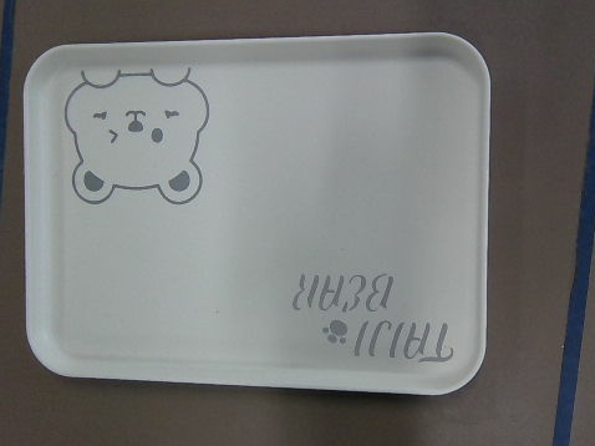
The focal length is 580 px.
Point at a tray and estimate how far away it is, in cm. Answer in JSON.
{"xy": [258, 211], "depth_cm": 37.8}
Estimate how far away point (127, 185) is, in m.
0.39
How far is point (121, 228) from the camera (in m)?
0.39
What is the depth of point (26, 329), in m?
0.40
